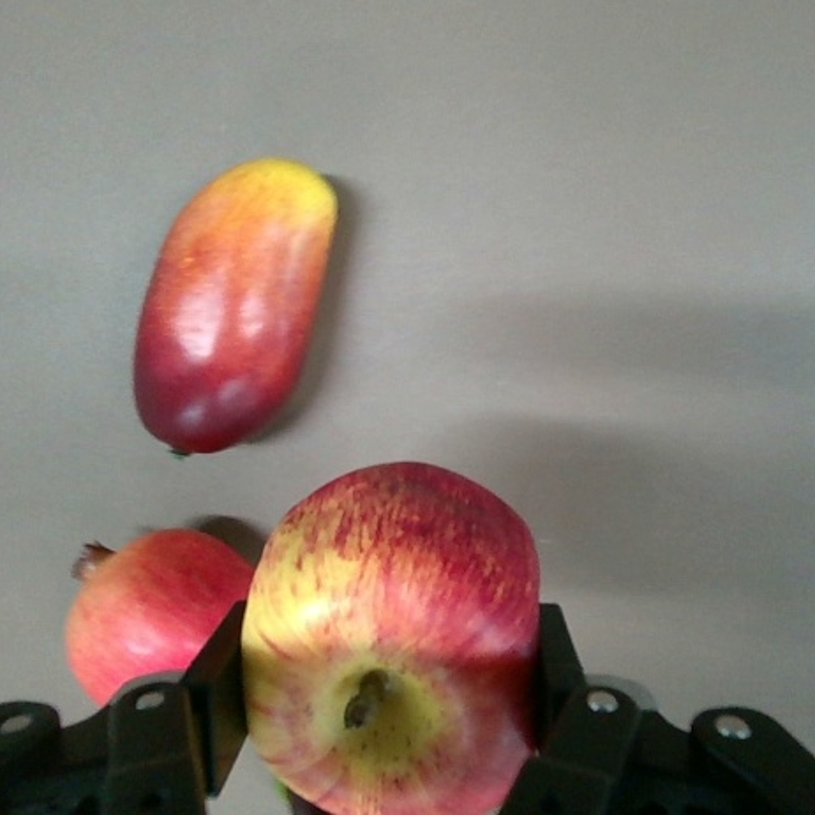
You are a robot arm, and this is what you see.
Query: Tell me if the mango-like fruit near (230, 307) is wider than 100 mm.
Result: No
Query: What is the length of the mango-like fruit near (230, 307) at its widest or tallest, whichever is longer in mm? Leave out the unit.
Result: 116
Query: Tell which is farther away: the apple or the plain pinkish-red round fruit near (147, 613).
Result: plain pinkish-red round fruit
